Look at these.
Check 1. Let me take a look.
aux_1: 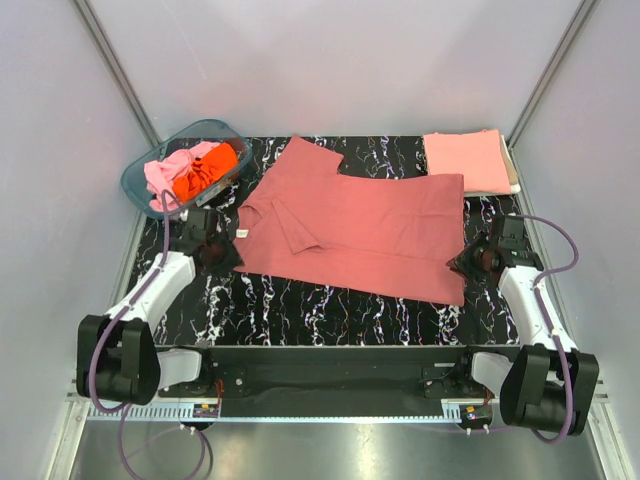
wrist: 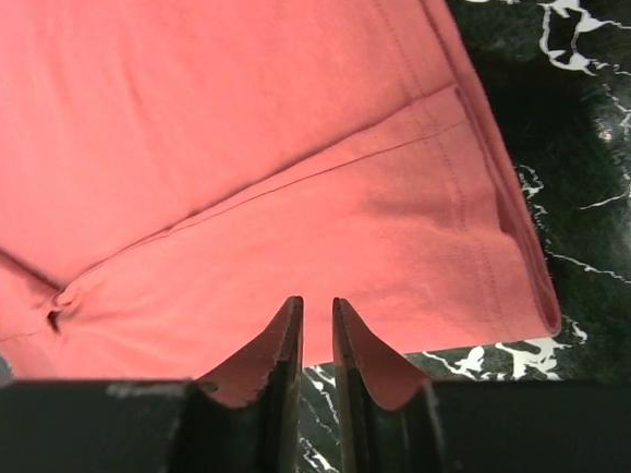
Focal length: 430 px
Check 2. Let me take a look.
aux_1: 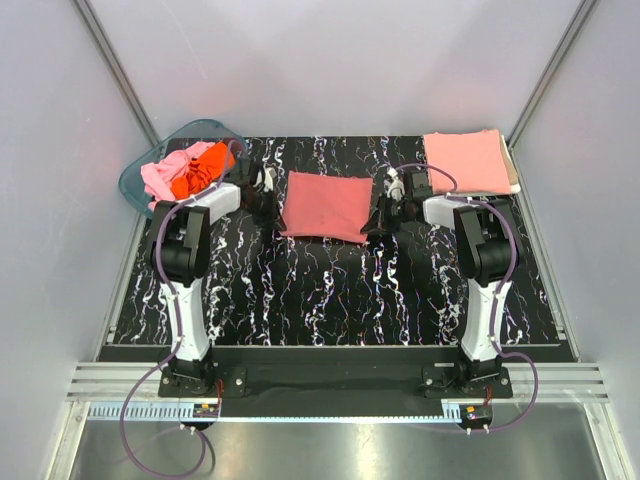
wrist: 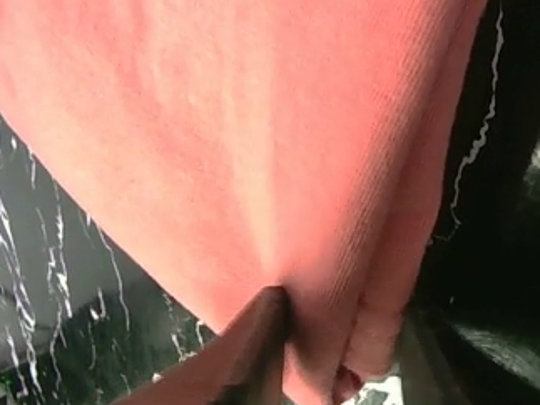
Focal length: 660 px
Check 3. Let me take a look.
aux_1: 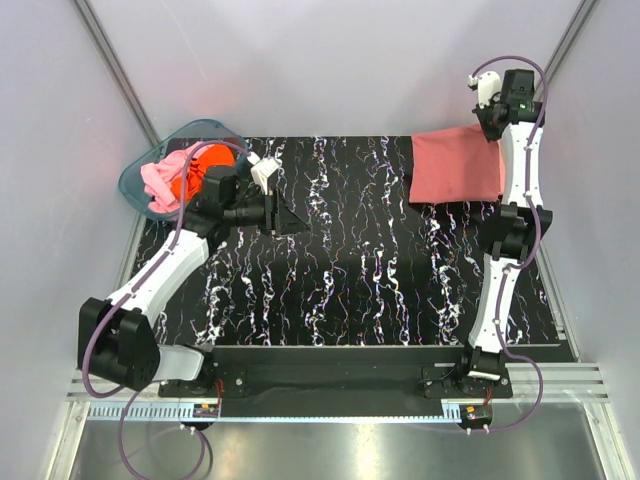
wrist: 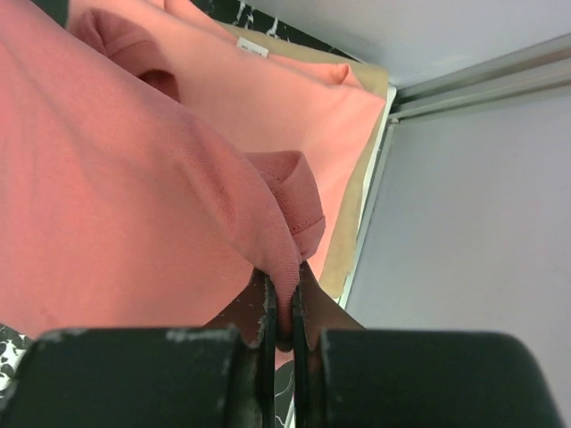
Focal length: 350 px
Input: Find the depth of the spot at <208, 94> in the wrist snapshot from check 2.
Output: roughly 6.4 inches
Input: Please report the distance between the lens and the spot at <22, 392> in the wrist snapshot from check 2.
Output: roughly 19.1 inches
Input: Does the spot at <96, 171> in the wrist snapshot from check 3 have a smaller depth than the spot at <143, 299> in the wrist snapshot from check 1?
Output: yes
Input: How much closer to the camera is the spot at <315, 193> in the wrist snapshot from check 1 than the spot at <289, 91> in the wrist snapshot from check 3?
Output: 1.4 inches
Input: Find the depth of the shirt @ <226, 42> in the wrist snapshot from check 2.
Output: roughly 5.9 inches
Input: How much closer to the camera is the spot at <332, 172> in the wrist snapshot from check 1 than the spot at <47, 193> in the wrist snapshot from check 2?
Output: 3.9 inches
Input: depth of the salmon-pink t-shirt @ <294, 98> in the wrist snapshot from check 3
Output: roughly 10.2 inches
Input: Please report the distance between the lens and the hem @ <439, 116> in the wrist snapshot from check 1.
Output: roughly 7.0 inches
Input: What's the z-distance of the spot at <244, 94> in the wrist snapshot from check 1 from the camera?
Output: roughly 8.8 inches
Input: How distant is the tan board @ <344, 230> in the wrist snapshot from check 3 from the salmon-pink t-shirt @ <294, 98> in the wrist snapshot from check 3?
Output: roughly 4.7 inches
